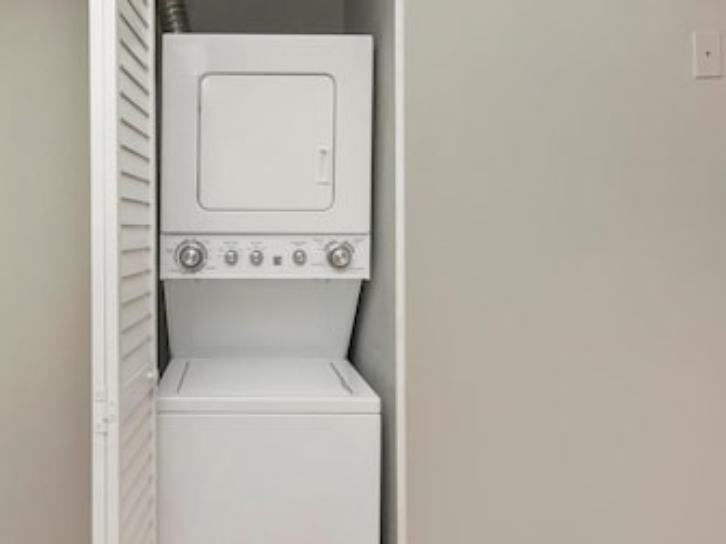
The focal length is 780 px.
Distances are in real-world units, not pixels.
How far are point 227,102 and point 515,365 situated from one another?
111 cm

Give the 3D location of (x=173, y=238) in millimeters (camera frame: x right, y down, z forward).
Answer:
(-570, -101, 2278)

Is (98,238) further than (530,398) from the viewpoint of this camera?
No

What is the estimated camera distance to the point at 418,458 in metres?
2.10

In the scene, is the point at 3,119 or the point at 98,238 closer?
the point at 98,238

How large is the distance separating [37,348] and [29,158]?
0.51m

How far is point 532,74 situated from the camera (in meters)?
2.11

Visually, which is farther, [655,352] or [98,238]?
[655,352]

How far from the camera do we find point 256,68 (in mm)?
2315

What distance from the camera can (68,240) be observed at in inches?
77.7

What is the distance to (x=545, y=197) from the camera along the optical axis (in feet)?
6.97

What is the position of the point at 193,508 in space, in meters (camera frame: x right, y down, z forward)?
(-0.46, 0.63, 2.05)

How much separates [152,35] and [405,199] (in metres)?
0.79

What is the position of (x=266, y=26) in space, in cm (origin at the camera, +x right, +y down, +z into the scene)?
(-39, -98, 306)

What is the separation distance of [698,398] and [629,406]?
0.60ft

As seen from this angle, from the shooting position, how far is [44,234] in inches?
77.2

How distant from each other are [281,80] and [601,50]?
882 millimetres

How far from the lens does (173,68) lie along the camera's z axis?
2.27 metres

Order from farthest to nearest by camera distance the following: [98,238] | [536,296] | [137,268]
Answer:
[536,296]
[137,268]
[98,238]

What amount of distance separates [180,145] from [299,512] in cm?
110

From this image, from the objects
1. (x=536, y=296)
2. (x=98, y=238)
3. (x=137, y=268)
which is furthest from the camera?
(x=536, y=296)

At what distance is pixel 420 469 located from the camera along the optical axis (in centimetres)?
210

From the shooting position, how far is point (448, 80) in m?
2.07
